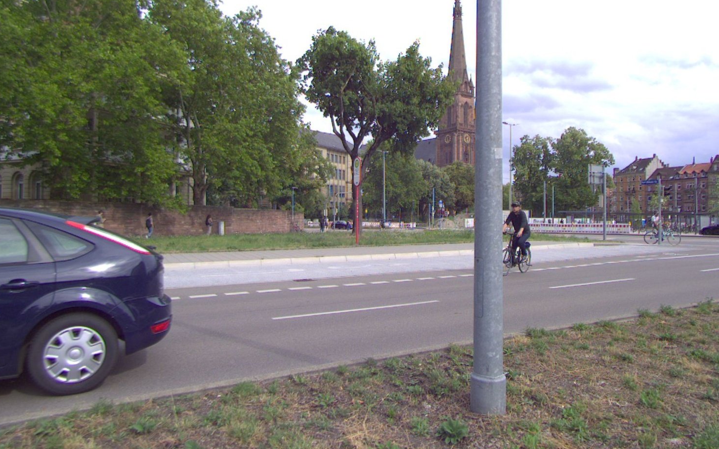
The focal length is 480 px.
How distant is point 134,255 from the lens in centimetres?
411

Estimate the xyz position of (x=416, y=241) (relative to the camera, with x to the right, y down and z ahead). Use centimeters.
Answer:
(247, 72, 2082)

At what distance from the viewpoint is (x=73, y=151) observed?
27522mm

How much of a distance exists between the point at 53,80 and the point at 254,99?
1556 cm

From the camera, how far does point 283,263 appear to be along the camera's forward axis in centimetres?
1464

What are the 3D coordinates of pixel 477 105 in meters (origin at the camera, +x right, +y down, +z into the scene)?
(0.83, -0.80, 3.33)

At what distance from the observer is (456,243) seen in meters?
20.1

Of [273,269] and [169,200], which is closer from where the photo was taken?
[273,269]

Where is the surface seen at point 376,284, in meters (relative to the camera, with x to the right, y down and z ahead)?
(0.37, 1.25, 10.47)

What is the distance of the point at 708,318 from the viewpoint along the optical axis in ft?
19.3

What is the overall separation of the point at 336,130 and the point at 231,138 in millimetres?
11696

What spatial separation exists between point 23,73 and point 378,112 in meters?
17.0

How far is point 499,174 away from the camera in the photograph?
325 cm

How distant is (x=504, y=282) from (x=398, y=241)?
10.8 m

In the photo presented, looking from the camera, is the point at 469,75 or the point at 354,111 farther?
the point at 354,111

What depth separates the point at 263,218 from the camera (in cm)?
4596

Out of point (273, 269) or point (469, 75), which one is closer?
point (469, 75)

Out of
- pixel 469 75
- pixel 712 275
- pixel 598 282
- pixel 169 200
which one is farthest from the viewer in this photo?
pixel 169 200

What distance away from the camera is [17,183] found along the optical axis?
42.4 m

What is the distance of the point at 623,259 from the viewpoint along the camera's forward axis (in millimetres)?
15213

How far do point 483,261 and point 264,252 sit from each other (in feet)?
43.2

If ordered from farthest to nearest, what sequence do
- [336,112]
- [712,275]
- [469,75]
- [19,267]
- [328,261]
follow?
[336,112]
[328,261]
[712,275]
[19,267]
[469,75]

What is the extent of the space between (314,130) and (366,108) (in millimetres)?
48945
